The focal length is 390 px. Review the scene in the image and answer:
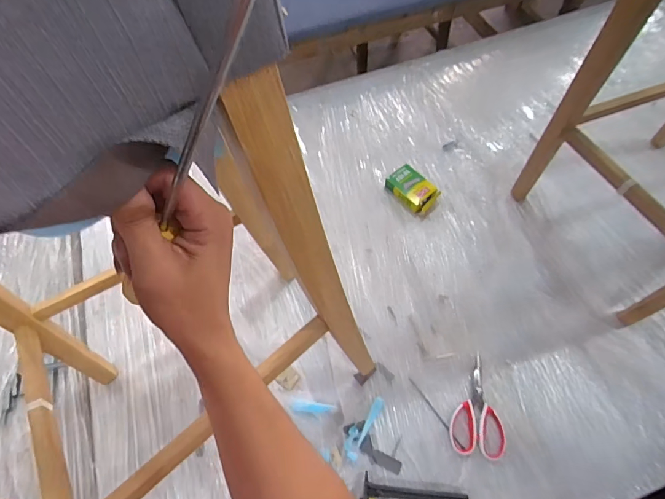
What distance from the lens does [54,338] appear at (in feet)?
2.173

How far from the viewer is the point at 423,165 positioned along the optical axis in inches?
40.78

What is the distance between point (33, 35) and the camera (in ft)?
0.564

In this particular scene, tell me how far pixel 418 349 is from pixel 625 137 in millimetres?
875

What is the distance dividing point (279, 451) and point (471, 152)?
3.150ft

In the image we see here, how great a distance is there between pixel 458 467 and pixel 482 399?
5.10 inches

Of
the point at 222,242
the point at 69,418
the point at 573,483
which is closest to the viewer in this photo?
the point at 222,242

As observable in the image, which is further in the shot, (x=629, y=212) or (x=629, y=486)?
(x=629, y=212)

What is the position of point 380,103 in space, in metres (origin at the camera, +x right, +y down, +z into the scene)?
(0.139, -0.426, 1.147)

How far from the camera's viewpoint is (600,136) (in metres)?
1.173

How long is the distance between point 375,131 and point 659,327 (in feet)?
2.599

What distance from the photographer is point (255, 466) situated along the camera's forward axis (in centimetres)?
28.7

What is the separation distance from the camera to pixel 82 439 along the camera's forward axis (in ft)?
2.471

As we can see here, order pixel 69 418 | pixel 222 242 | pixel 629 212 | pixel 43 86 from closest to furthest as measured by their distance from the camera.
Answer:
pixel 43 86 < pixel 222 242 < pixel 69 418 < pixel 629 212

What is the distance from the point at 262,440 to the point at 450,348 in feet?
1.977

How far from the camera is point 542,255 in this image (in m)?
0.906

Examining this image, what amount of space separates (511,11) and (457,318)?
233.4 centimetres

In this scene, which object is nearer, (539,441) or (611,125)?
(539,441)

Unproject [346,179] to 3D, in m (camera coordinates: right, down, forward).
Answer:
(0.036, -0.184, 1.027)

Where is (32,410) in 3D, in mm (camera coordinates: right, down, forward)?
(-393, 211, 516)

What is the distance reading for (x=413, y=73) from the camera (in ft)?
3.941

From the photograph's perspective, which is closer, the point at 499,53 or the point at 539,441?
the point at 539,441

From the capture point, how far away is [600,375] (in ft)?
2.505
